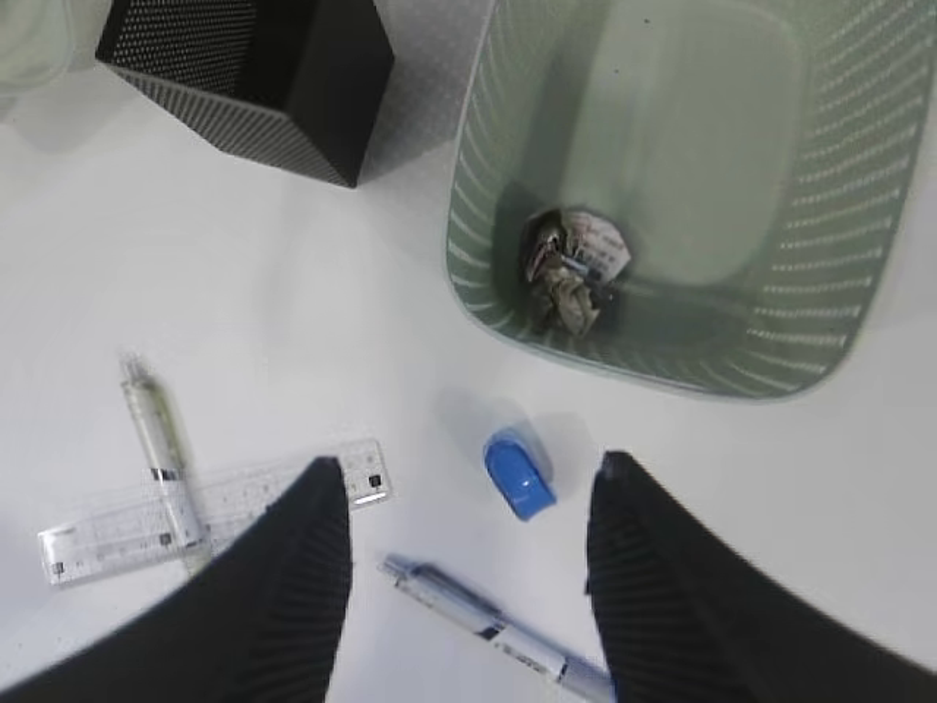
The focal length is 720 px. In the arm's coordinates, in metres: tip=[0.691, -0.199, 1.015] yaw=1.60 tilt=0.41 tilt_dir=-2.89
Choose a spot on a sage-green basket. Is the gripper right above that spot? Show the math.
Sage-green basket: pixel (483, 176)
Going straight down, the gripper lands at: (501, 365)
Error right in the image ≈ -0.008 m
Error up in the image ≈ 0.085 m
Image right, in the arm's axes = (cos(yaw), sin(yaw)) = (cos(1.60), sin(1.60)) = (-0.029, 1.000)
Image up, in the arm's axes = (-sin(yaw), cos(yaw)) = (-1.000, -0.029)
Move = error right × image right + error up × image up = -0.008 × (-0.029, 1.000) + 0.085 × (-1.000, -0.029) = (-0.085, -0.010) m
New position = tip + move = (0.691, -0.199) + (-0.085, -0.010) = (0.606, -0.209) m
Length of the move = √((-0.085)² + (-0.010)²) = 0.086 m
Lined up (within 0.02 m)? 0.086 ≥ 0.02, so no
